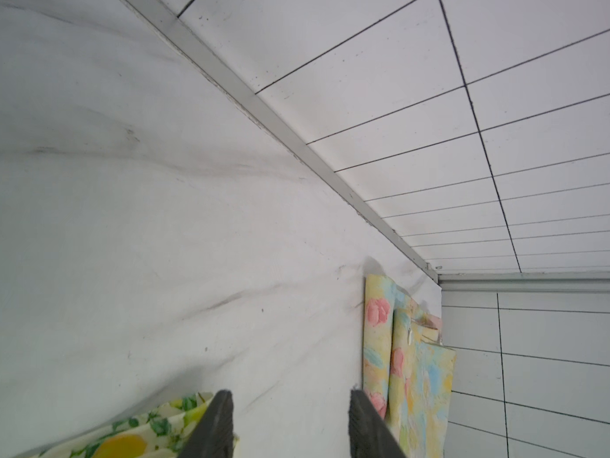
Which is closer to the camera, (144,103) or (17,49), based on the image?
(17,49)

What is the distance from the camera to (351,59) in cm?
23.0

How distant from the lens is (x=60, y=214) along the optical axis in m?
0.123

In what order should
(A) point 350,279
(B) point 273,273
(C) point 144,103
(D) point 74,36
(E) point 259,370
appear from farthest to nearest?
(A) point 350,279
(B) point 273,273
(E) point 259,370
(C) point 144,103
(D) point 74,36

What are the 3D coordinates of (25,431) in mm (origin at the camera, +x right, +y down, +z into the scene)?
(-109, 74, 106)

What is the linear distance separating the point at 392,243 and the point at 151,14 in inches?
14.83

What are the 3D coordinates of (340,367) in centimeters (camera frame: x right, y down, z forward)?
(3.4, 12.6, 29.0)

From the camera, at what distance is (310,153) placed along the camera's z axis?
29.7cm

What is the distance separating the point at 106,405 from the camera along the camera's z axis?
0.129 m

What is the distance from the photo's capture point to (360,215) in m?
0.366

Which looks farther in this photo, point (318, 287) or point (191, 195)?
point (318, 287)

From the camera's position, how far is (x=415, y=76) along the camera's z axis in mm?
240

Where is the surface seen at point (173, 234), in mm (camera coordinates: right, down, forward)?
(-75, 3, 164)

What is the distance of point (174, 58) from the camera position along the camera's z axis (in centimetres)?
18.1

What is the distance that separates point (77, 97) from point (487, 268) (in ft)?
2.125

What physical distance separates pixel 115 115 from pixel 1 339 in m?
0.104

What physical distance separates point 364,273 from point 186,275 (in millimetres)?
234

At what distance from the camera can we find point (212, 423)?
0.074 meters

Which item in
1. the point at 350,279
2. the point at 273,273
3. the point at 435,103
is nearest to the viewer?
the point at 273,273

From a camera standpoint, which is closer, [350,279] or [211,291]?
[211,291]

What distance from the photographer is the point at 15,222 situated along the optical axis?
110 mm

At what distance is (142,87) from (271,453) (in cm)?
23.7

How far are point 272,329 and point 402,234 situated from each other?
32.2cm
